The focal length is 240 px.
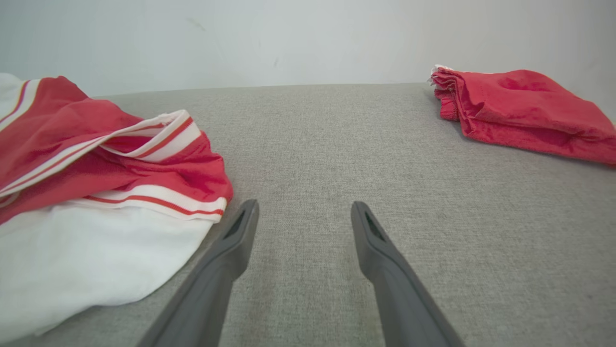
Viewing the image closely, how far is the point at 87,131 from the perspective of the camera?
6.57 inches

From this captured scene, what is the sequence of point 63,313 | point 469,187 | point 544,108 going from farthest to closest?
point 544,108 > point 469,187 > point 63,313

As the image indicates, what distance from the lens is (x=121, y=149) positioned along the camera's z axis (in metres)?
0.151

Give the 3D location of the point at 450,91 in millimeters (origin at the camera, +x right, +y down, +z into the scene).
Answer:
(158, -111, 257)

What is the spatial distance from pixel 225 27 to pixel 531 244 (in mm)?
606

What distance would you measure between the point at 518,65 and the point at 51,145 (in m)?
0.780

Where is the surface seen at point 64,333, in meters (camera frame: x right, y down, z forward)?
(-0.131, 0.076, 0.117)

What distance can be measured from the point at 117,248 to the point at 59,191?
2.38 inches

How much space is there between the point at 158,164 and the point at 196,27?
49.2 cm

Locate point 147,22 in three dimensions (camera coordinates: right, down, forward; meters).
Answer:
(-0.346, -0.364, 0.488)

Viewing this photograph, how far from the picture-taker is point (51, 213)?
15.2cm

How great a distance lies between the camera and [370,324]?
0.116 meters

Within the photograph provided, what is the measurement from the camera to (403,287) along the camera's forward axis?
6.7 cm

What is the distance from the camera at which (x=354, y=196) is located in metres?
0.170

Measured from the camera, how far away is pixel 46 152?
156mm

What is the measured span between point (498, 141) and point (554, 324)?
156mm

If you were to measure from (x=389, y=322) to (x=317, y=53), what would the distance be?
565 mm

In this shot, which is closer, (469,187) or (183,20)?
(469,187)

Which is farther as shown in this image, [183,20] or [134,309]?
[183,20]

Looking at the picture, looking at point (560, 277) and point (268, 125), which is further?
point (268, 125)

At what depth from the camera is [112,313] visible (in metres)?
0.122

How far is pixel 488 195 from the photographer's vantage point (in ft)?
0.557

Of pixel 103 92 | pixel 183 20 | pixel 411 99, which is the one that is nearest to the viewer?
pixel 411 99
